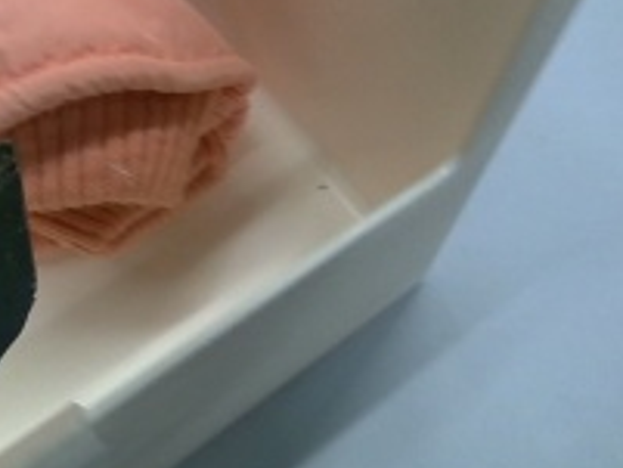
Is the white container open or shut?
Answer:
Open
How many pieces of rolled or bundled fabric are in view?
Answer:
One
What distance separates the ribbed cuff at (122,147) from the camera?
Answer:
16.1 cm.
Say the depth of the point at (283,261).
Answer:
22.5 cm.
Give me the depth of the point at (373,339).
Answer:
21.7 cm.
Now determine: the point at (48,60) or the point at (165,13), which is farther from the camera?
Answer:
The point at (165,13).
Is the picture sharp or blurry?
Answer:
Somewhat blurry
